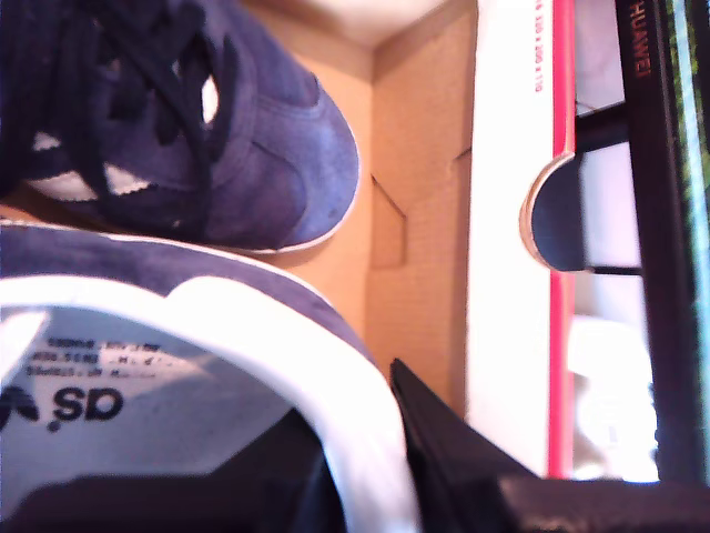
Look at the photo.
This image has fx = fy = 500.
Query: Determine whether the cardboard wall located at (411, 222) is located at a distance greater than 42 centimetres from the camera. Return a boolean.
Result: False
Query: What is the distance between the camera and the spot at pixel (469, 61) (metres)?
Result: Approximately 0.219 metres.
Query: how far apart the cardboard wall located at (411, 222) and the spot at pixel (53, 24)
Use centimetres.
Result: Around 15.8 centimetres, point to point.
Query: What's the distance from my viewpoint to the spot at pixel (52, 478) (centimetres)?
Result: Around 11.5 centimetres.
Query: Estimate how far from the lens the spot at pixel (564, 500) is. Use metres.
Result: Roughly 0.054 metres.
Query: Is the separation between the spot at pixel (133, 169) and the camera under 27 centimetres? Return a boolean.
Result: True
